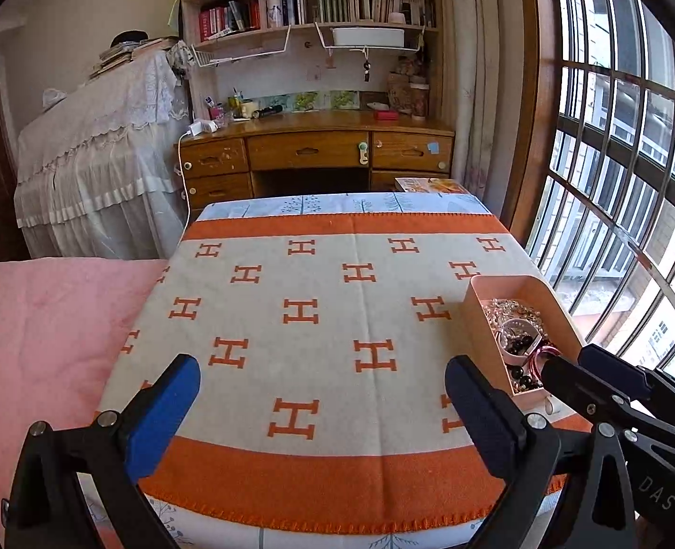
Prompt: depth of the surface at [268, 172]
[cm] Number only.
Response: 118.9

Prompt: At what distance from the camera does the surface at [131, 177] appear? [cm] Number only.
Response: 102.5

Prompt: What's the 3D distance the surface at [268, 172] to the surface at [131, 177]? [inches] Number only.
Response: 25.6

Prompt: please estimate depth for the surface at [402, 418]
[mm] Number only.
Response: 264

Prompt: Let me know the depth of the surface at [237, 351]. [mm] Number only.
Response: 332

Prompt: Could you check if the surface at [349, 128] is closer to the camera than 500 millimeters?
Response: No

